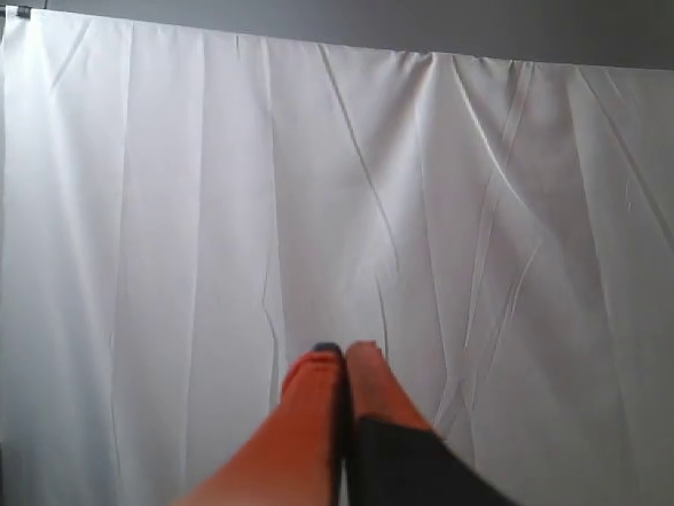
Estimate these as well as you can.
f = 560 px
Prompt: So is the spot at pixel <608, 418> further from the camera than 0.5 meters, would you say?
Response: yep

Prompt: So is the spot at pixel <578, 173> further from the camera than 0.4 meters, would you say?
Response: yep

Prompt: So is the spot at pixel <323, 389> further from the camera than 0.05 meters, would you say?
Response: yep

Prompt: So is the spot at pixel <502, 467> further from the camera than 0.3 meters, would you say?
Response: yep

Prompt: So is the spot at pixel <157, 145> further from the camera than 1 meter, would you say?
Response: nope

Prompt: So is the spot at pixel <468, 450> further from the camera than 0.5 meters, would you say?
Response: yep

